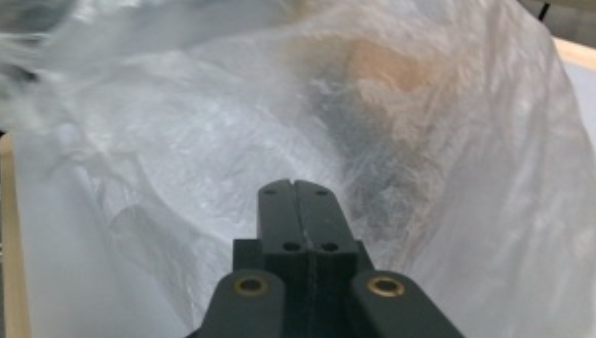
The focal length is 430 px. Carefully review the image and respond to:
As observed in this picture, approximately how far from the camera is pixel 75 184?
0.380 meters

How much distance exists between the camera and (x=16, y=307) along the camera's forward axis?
28.8 cm

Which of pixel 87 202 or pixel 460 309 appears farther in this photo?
pixel 87 202

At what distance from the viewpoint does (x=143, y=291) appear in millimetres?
279

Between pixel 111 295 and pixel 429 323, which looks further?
pixel 111 295

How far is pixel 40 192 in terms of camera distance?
378mm

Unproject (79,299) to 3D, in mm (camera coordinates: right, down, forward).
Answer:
(-152, 91, 281)

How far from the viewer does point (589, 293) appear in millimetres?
247

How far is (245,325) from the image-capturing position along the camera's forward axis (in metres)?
0.059

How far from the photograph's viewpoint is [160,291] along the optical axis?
27.6 centimetres

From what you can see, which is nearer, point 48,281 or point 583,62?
point 48,281

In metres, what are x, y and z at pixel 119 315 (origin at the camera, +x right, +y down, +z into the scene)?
(-0.117, 0.096, 0.266)

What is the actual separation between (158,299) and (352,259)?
0.229 m

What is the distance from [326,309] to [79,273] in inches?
11.03

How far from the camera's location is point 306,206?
0.312 ft

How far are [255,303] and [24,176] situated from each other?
1.412 ft

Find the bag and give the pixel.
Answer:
(251, 121)

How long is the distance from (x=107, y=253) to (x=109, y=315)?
0.057 m
